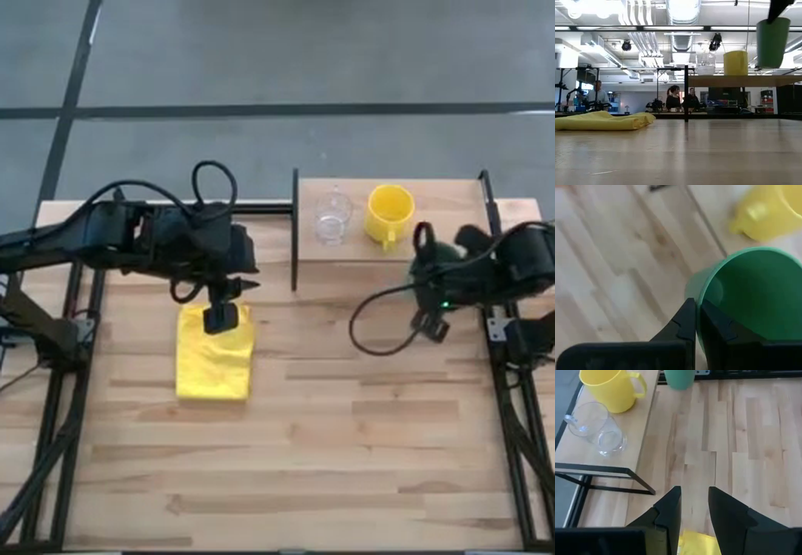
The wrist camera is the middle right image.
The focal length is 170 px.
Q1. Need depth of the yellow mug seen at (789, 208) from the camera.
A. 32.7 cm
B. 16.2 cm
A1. B. 16.2 cm

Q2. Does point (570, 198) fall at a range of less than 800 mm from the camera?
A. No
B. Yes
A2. B. Yes

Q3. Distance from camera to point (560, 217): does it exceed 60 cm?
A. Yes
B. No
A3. B. No

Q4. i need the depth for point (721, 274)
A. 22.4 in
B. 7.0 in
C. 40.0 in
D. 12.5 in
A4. B. 7.0 in

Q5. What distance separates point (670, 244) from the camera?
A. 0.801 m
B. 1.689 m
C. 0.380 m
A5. C. 0.380 m

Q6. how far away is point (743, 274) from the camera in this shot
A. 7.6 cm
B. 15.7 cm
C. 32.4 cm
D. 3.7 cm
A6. B. 15.7 cm

